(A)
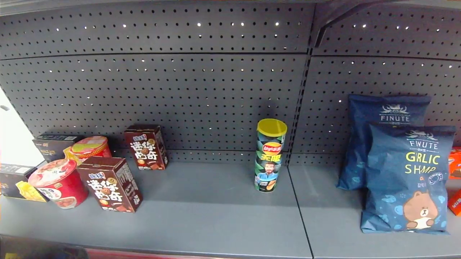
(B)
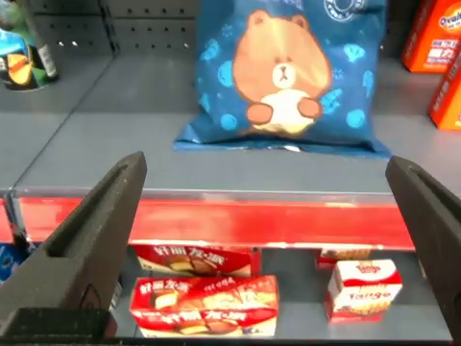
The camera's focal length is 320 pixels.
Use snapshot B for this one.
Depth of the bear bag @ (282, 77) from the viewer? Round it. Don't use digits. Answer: Twenty-five centimetres.
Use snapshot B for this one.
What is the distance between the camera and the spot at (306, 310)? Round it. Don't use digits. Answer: Fifty-eight centimetres.
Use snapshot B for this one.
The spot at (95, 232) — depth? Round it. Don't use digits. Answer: Eight centimetres.
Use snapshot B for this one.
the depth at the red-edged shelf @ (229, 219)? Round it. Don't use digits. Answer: Twenty-seven centimetres.
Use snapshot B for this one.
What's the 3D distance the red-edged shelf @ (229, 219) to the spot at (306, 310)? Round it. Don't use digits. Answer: Forty-one centimetres.
